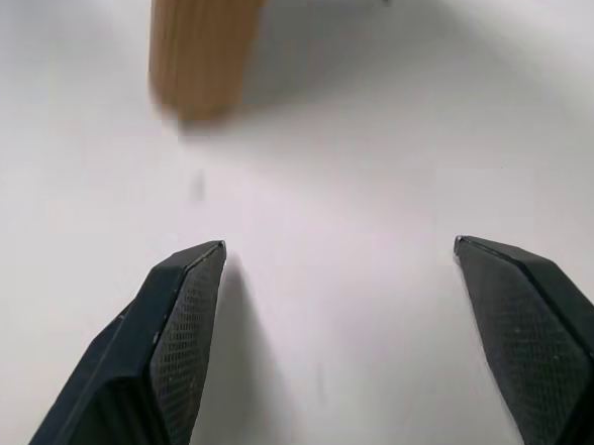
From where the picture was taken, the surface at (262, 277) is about 0.10 m away.
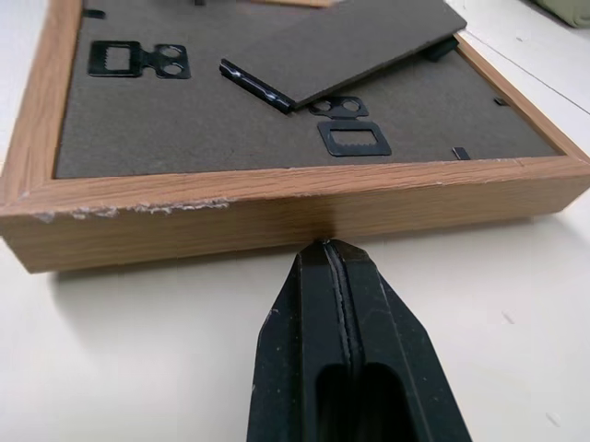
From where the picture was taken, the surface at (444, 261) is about 0.13 m away.
